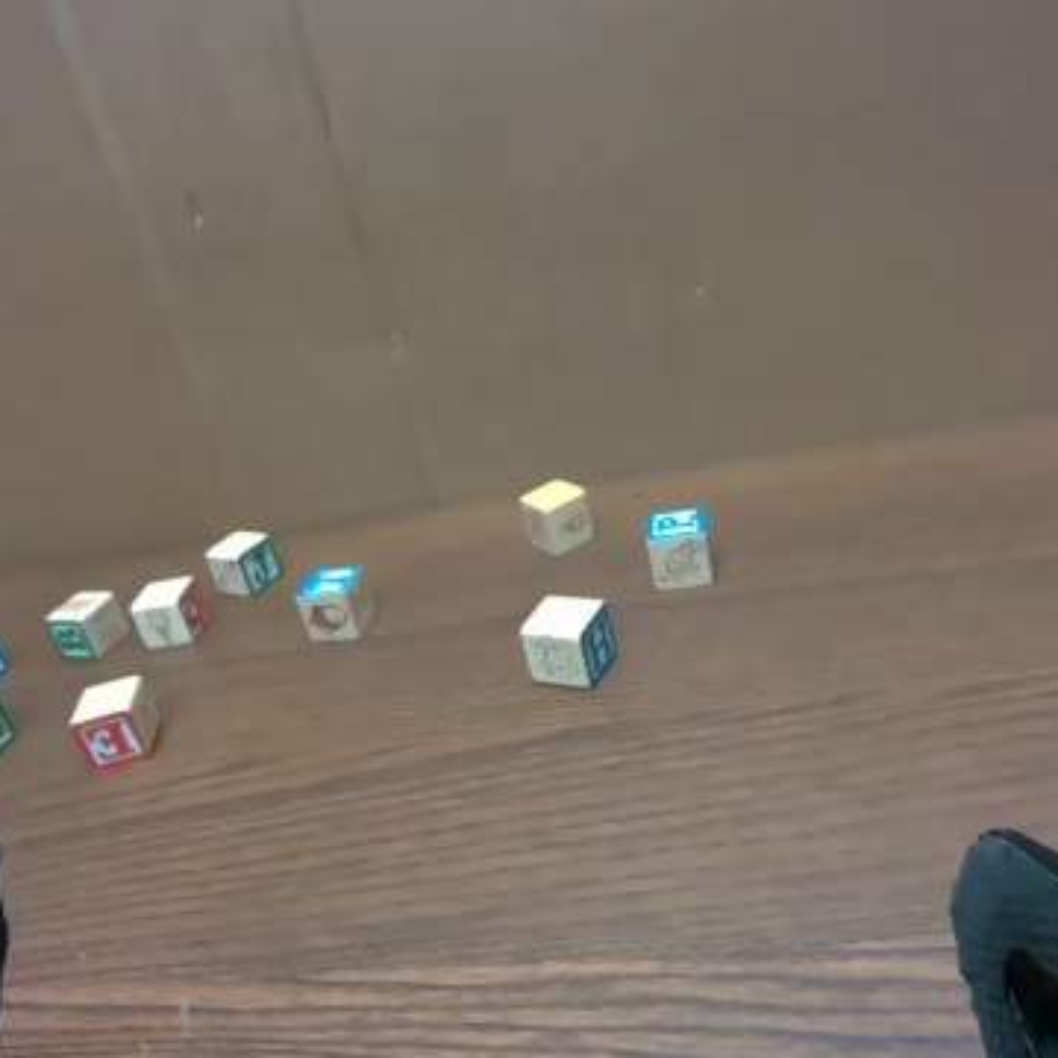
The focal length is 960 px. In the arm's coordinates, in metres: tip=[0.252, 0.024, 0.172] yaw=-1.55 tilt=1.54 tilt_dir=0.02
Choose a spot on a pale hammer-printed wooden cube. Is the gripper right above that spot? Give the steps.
Pale hammer-printed wooden cube: pixel (556, 515)
Going straight down, the gripper lands: below the picture
Error right in the picture ≈ -0.007 m
Error up in the picture ≈ 0.418 m
Picture right, in the arm's axes = (cos(yaw), sin(yaw)) = (cos(-1.55), sin(-1.55)) = (0.021, -1.000)
Picture up, in the arm's axes = (-sin(yaw), cos(yaw)) = (1.000, 0.021)
Move = error right × picture right + error up × picture up = -0.007 × (0.021, -1.000) + 0.418 × (1.000, 0.021) = (0.418, 0.016) m
New position = tip + move = (0.252, 0.024) + (0.418, 0.016) = (0.670, 0.040) m
Length of the move = √(0.418² + 0.016²) = 0.418 m
Lined up (within 0.02 m)? 0.418 ≥ 0.02, so no
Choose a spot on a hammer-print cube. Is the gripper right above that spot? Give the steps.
Hammer-print cube: pixel (113, 721)
Going straight down, the gripper lands: below the picture
Error right in the picture ≈ -0.229 m
Error up in the picture ≈ 0.295 m
Picture right, in the arm's axes = (cos(yaw), sin(yaw)) = (cos(-1.55), sin(-1.55)) = (0.021, -1.000)
Picture up, in the arm's axes = (-sin(yaw), cos(yaw)) = (1.000, 0.021)
Move = error right × picture right + error up × picture up = -0.229 × (0.021, -1.000) + 0.295 × (1.000, 0.021) = (0.290, 0.235) m
New position = tip + move = (0.252, 0.024) + (0.290, 0.235) = (0.542, 0.259) m
Length of the move = √(0.290² + 0.235²) = 0.373 m
Lined up (within 0.02 m)? 0.373 ≥ 0.02, so no
